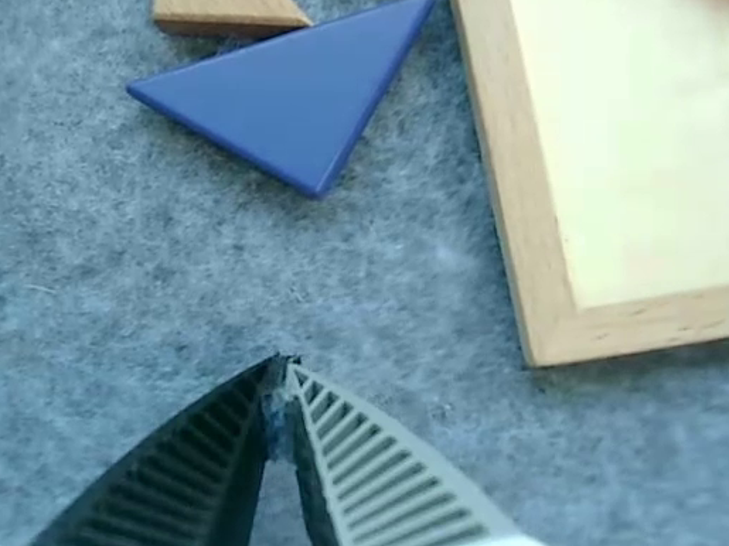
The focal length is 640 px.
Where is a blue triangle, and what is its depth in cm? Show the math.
Pixel: (289, 101)
Endpoints: (277, 36), (326, 192)
Size in pixels = √((326 − 277)² + (192 − 36)²) = 164 px
Actual size ≈ 3.3 cm
Depth = focal length × actual size / size in pixels = 640 × 3.3 / 164 = 12.9 cm
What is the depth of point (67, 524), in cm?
8.5
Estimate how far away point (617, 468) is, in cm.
12.5
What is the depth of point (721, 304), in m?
0.118
